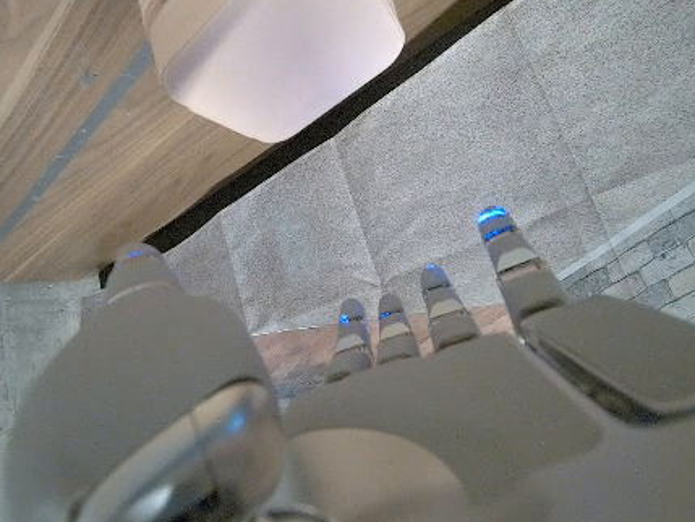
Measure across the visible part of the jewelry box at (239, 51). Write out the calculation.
True size ≈ 11.7 cm
Edges: (151, 51), (400, 51)
Apparent size = 400 - 151 = 249 px
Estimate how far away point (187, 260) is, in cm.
64.9
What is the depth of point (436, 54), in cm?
45.4
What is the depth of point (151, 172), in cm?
55.6
